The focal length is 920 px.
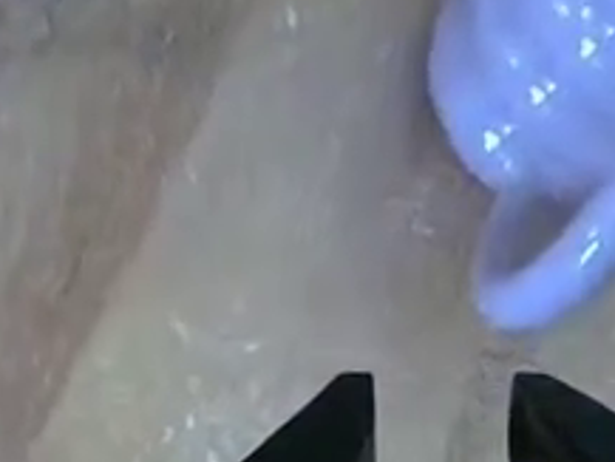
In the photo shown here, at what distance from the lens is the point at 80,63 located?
23.9 cm

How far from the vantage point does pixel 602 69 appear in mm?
194

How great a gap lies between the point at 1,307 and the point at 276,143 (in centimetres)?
8.2

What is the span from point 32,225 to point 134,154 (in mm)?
31

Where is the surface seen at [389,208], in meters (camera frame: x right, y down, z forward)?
(0.023, -0.006, 0.251)

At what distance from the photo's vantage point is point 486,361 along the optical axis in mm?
244

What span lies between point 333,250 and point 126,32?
0.08 meters

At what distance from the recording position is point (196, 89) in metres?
0.25

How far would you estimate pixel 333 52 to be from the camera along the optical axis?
26.2 cm

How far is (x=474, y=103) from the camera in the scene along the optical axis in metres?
0.23

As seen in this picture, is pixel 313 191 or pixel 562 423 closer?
pixel 562 423

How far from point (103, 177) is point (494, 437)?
4.73 inches

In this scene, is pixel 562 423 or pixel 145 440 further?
pixel 145 440

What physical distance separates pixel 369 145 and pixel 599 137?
0.233 feet

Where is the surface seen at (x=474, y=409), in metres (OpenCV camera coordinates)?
(0.044, 0.047, 0.238)

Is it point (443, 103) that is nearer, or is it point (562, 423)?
point (562, 423)

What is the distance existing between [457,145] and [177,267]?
0.264 ft

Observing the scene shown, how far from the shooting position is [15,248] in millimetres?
219

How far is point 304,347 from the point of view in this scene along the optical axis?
9.11 inches

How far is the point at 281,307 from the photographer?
23.3cm

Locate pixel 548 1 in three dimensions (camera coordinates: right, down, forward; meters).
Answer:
(0.053, -0.050, 0.199)
